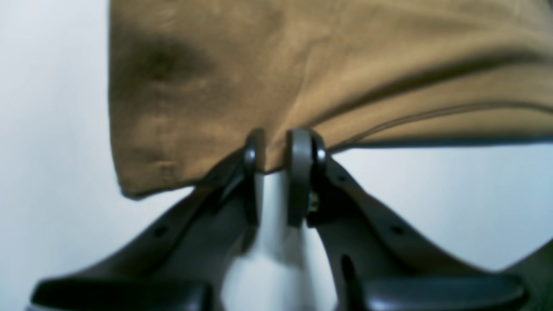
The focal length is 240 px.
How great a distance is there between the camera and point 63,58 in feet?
0.28

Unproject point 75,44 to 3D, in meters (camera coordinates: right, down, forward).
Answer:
(-0.078, -0.043, 0.088)

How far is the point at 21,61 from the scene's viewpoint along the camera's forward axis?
0.268 feet

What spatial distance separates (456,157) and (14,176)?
0.20 m

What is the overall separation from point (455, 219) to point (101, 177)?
17.3 centimetres

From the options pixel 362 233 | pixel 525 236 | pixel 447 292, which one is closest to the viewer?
pixel 447 292

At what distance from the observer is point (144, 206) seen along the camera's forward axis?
0.09 m

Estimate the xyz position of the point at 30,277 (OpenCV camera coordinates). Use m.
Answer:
(-0.089, 0.043, 0.081)

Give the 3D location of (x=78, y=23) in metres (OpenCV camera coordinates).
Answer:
(-0.078, -0.052, 0.089)

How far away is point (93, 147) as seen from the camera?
8.7 centimetres

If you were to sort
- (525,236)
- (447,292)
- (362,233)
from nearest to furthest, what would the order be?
(447,292) < (362,233) < (525,236)

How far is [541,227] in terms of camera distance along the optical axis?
0.488ft

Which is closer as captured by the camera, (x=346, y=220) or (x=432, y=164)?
(x=346, y=220)

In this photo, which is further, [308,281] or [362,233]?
[308,281]

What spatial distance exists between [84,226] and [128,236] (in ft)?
0.05

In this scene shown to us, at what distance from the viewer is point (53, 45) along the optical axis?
3.35 inches

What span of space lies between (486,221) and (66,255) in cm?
20.6

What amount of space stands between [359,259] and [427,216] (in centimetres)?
8.1

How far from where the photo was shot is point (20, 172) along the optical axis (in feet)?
0.27

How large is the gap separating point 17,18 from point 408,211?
185 mm

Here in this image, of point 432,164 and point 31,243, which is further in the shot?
point 432,164

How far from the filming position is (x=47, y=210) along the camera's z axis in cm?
8.3

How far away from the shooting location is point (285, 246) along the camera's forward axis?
0.11 meters
